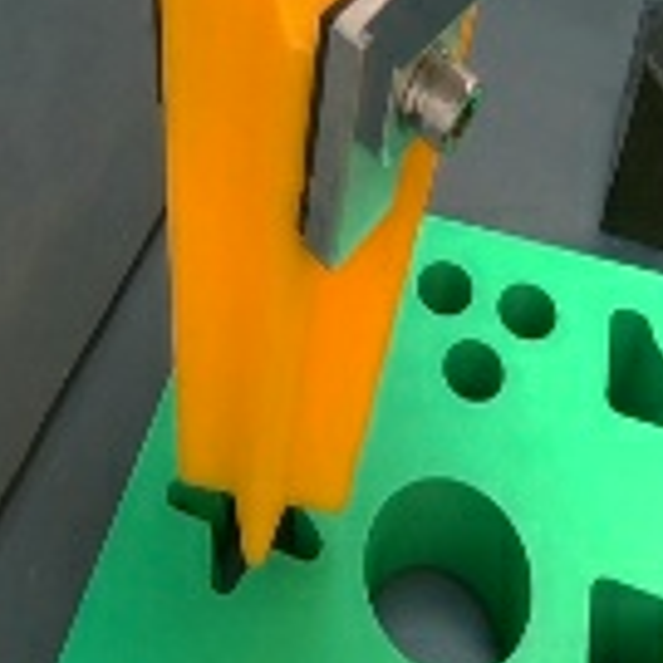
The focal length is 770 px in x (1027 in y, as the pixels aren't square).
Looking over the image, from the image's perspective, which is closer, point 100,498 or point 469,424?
point 469,424

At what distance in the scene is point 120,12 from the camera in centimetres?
39.7

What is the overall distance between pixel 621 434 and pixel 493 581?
0.059 meters

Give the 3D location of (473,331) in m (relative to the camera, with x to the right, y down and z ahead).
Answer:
(0.054, 0.000, 0.308)

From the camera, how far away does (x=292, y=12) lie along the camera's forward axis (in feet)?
0.394

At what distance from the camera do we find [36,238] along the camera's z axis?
0.346 meters

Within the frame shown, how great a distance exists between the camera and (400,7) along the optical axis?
0.114 m

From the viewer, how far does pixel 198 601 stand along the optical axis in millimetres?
253

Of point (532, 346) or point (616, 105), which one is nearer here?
point (532, 346)

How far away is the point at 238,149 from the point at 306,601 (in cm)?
14.3

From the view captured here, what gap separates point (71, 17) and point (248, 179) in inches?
10.80

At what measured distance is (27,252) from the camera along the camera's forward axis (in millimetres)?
341

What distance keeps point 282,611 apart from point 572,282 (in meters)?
0.153

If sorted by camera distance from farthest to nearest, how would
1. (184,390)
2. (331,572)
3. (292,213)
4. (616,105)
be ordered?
(616,105) → (331,572) → (184,390) → (292,213)

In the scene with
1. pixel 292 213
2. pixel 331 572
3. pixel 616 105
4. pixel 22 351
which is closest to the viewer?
pixel 292 213

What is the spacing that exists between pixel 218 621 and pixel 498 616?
4.23 inches

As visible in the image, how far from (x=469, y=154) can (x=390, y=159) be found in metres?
0.313

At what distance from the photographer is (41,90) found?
14.07 inches

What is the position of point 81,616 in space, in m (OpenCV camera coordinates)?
(-0.083, 0.071, 0.249)

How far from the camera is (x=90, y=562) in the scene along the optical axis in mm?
312

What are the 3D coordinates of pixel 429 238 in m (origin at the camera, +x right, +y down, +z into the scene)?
(0.040, -0.030, 0.331)

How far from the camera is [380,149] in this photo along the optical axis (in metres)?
0.126

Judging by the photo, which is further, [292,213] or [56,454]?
[56,454]
